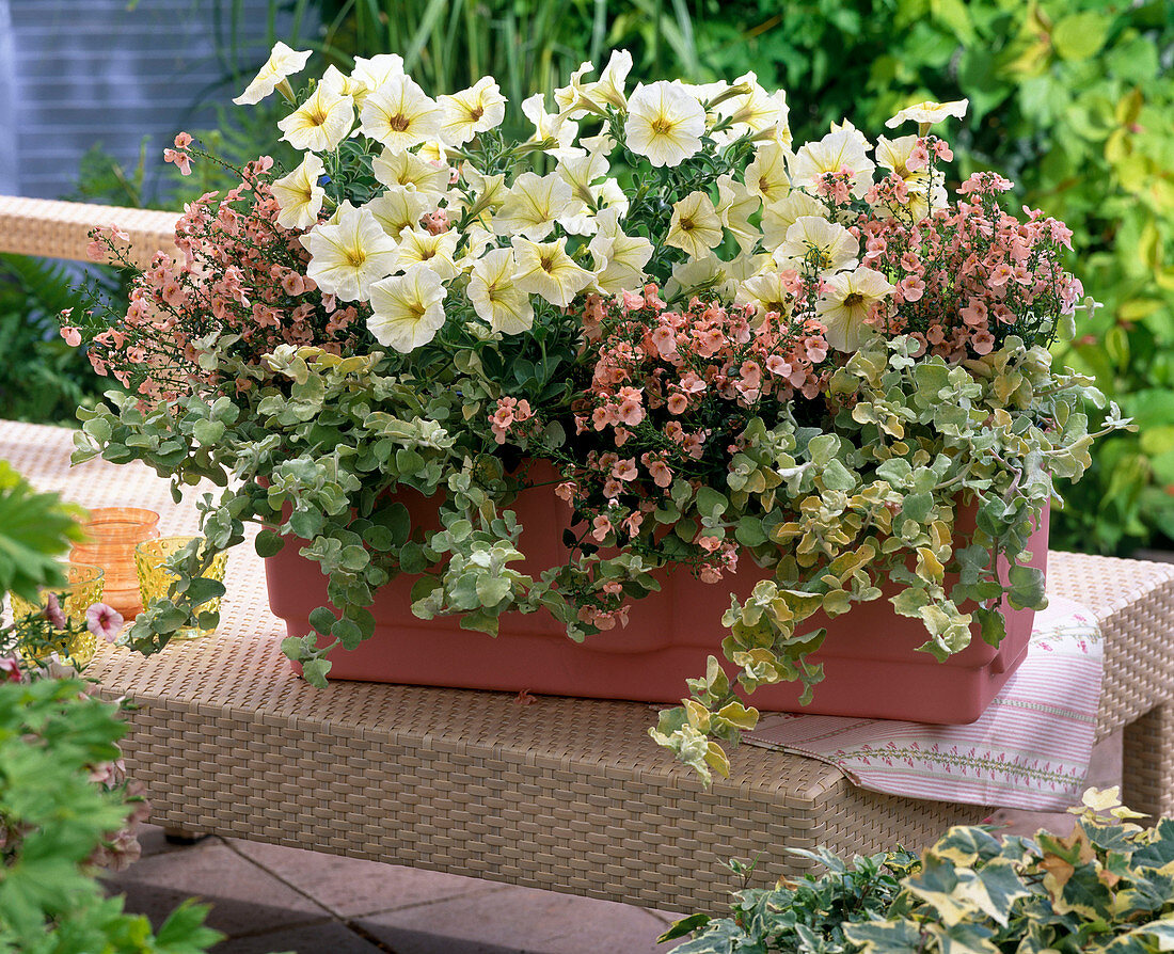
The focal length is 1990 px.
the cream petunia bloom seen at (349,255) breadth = 6 centimetres
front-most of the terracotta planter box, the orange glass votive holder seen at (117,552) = the terracotta planter box
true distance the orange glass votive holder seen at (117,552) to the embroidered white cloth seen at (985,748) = 80 centimetres
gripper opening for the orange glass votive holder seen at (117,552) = 8 centimetres
